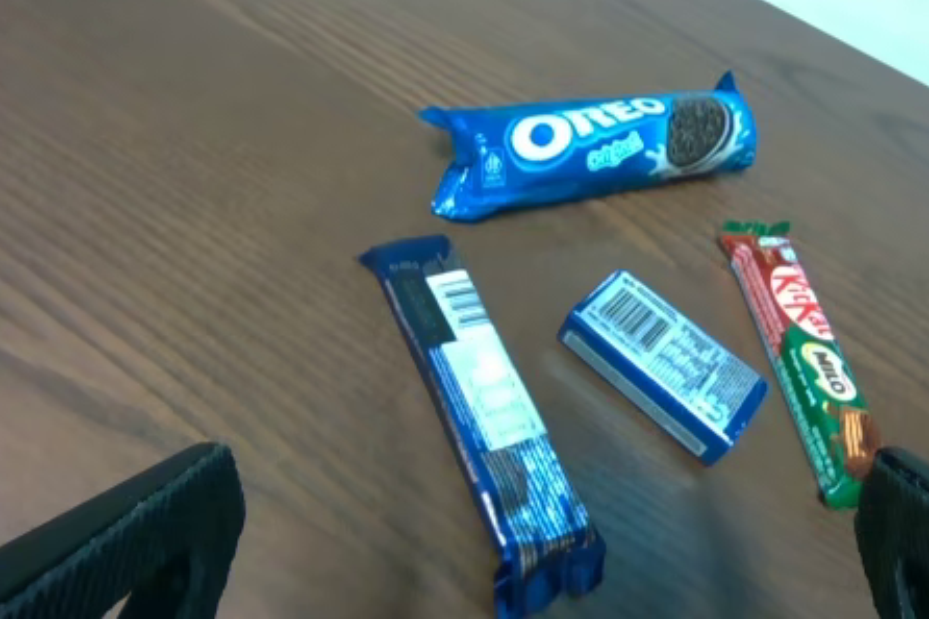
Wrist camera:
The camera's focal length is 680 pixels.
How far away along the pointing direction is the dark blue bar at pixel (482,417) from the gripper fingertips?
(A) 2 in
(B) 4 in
(B) 4 in
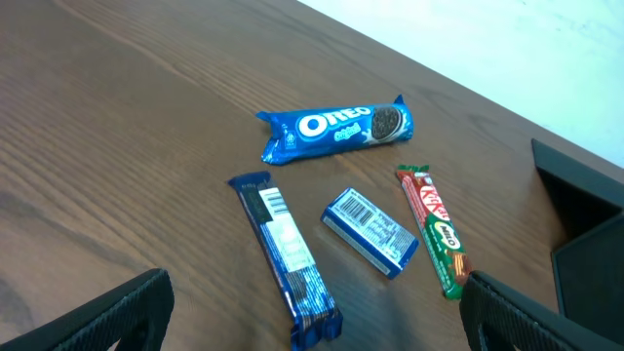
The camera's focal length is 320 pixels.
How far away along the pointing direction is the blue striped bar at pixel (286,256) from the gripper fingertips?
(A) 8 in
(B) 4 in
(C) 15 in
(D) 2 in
(B) 4 in
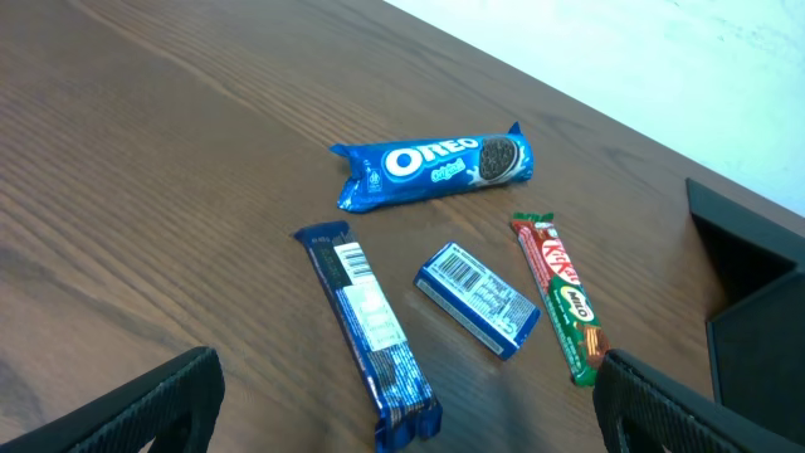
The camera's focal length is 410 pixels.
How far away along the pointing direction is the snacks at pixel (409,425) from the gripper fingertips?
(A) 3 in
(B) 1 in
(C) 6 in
(A) 3 in
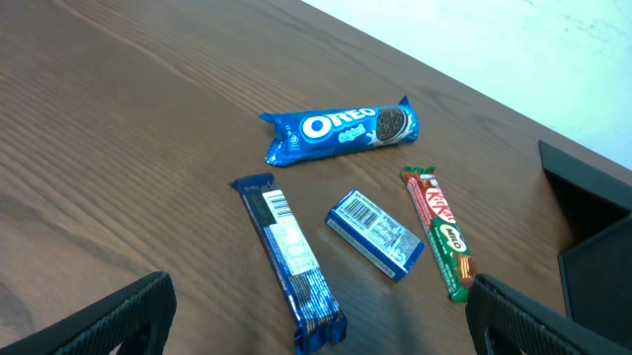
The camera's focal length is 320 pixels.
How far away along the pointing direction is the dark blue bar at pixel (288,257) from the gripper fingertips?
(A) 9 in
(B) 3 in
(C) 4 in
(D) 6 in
(C) 4 in
